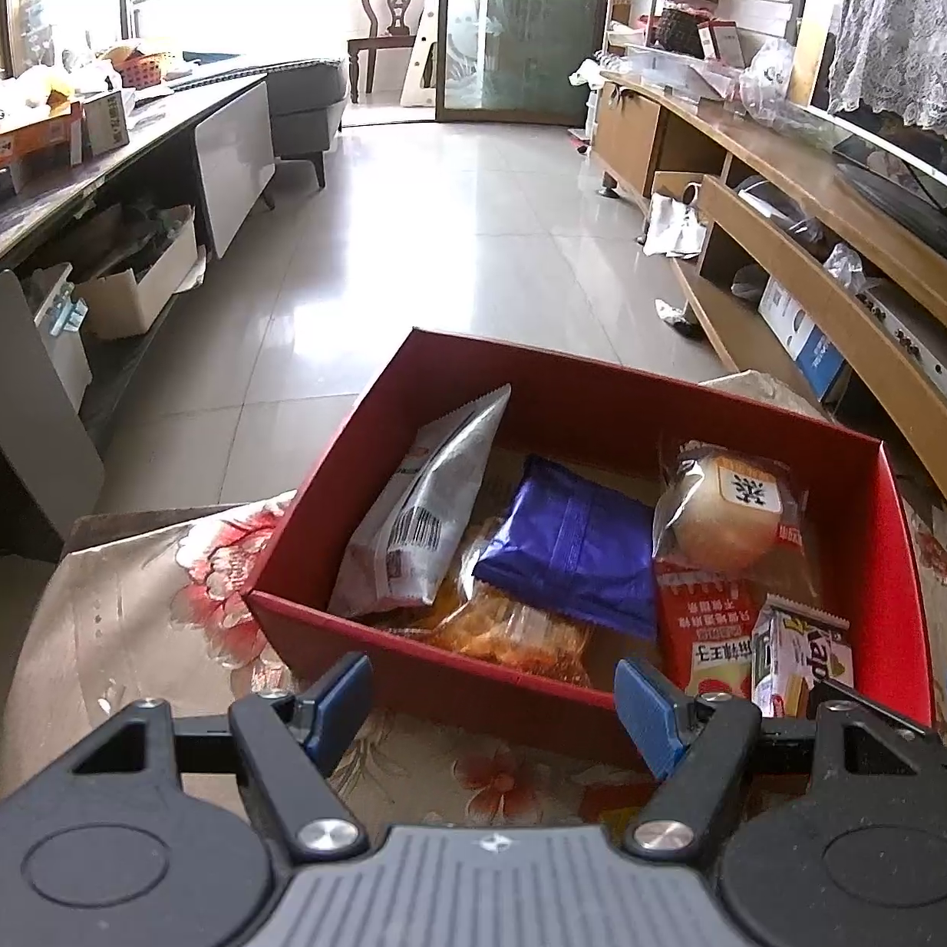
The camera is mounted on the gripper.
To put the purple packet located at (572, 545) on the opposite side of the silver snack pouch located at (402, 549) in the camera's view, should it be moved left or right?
left
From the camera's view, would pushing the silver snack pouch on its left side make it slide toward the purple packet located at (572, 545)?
yes
